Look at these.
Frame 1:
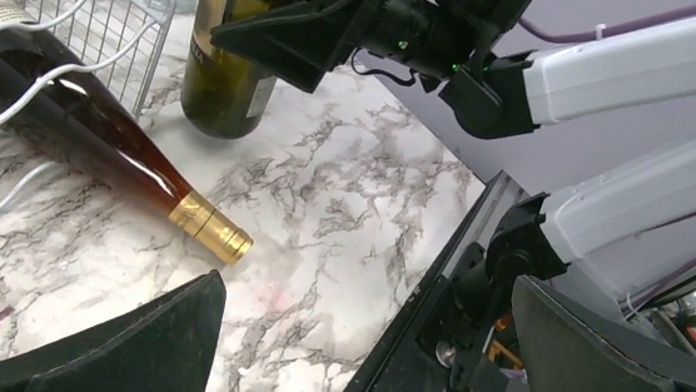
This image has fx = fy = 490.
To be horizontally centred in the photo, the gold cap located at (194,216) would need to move right.
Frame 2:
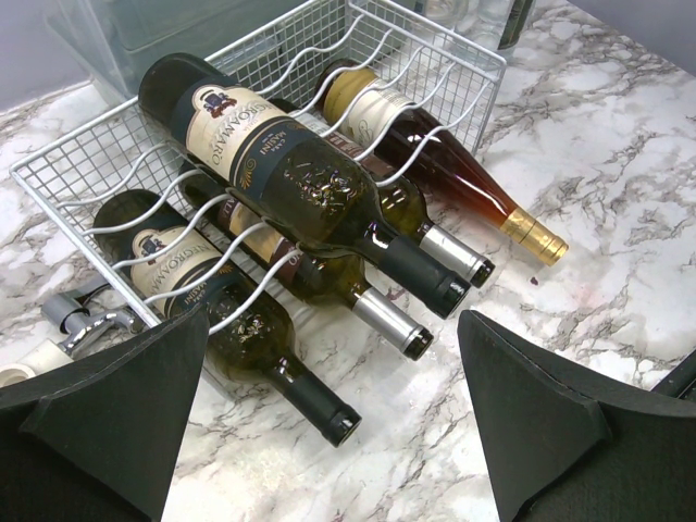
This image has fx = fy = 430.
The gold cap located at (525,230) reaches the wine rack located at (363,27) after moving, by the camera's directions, 16 centimetres left, 23 centimetres up and 6 centimetres forward.
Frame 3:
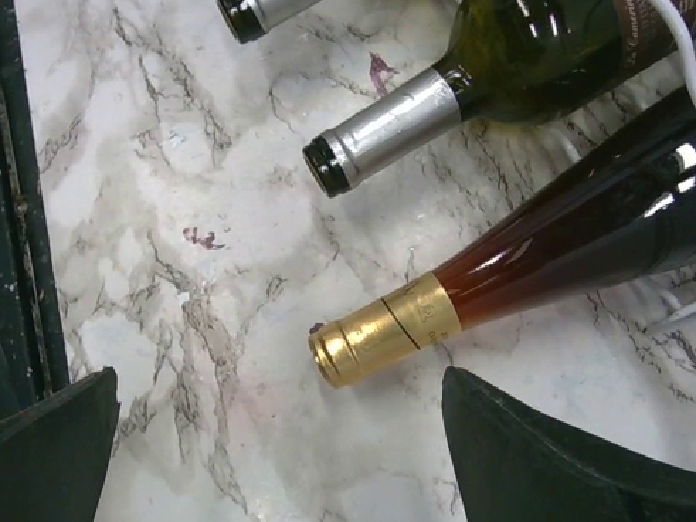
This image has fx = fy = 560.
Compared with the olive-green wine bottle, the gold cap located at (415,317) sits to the left in the photo.
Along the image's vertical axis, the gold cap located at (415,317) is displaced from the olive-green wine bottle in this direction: down.
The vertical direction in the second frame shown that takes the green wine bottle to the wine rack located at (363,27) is up.
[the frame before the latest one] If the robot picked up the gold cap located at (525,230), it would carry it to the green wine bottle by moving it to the left in the frame.
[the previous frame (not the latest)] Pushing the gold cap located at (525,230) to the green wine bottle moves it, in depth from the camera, closer
